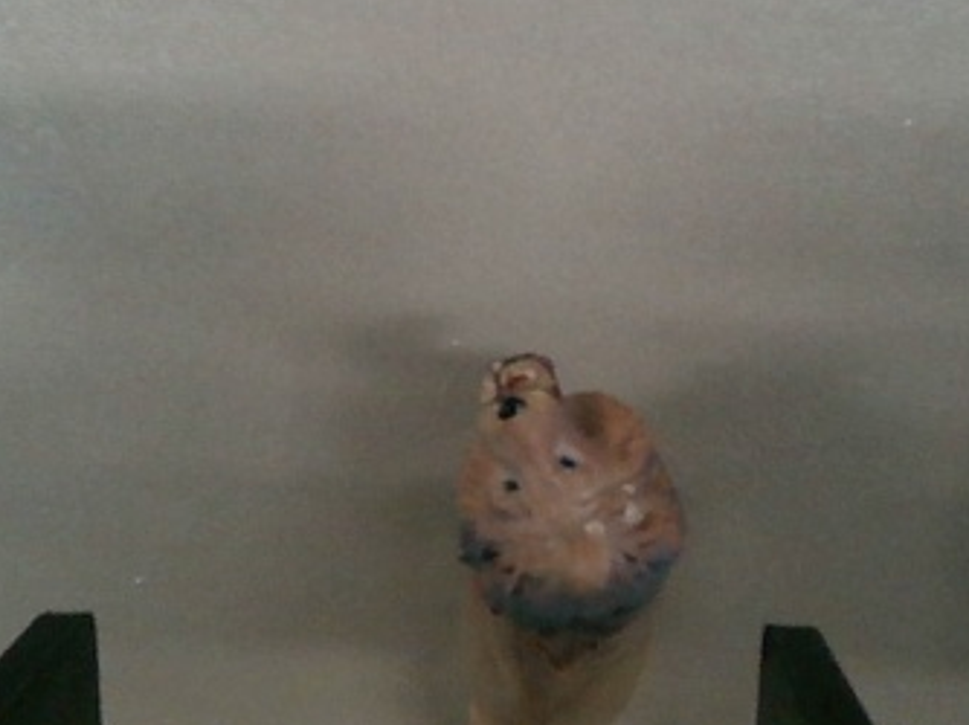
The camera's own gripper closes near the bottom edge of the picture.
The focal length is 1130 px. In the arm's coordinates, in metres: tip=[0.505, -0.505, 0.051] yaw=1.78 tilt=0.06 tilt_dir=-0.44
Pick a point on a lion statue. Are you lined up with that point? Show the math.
Lion statue: pixel (555, 677)
Going straight down, the gripper lands at: (458, 553)
Gap right in the picture ≈ 0.018 m
Gap up in the picture ≈ -0.002 m
Picture right, in the arm's axes = (cos(yaw), sin(yaw)) = (cos(1.78), sin(1.78)) = (-0.208, 0.978)
Picture up, in the arm's axes = (-sin(yaw), cos(yaw)) = (-0.978, -0.208)
Move = gap right × picture right + gap up × picture up = 0.018 × (-0.208, 0.978) + (-0.002) × (-0.978, -0.208) = (-0.002, 0.018) m
New position = tip + move = (0.505, -0.505) + (-0.002, 0.018) = (0.503, -0.487) m
Length of the move = √((-0.002)² + 0.018²) = 0.018 m
Lined up (within 0.02 m)? 0.018 < 0.02, so yes
